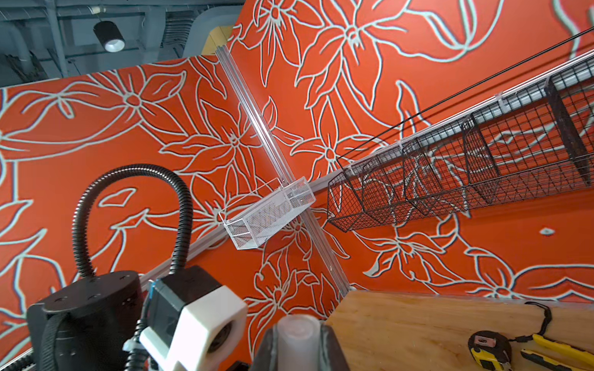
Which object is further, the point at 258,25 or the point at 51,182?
the point at 258,25

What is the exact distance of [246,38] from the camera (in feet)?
2.732

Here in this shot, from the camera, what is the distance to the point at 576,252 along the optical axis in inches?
18.63

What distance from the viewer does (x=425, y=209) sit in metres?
0.645

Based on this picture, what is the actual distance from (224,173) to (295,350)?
0.801m

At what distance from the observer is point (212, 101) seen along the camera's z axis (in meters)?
0.876

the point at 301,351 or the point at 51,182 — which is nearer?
the point at 301,351

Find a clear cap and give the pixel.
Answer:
(295,362)

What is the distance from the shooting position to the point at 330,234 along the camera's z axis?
3.105 ft

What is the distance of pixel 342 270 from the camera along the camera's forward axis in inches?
38.18

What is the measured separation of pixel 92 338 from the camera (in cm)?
18.1

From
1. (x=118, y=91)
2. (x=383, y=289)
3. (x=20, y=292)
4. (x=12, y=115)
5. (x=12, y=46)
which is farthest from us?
(x=12, y=46)

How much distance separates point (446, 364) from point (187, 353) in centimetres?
57.9

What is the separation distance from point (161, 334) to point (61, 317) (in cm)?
9.4

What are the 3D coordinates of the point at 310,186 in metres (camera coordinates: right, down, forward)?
(0.045, 0.004, 0.864)

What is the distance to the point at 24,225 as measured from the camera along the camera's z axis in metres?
0.554

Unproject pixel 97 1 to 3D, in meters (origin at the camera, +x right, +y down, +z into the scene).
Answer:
(-1.533, -1.325, 2.032)

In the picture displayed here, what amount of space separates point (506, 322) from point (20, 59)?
3327mm
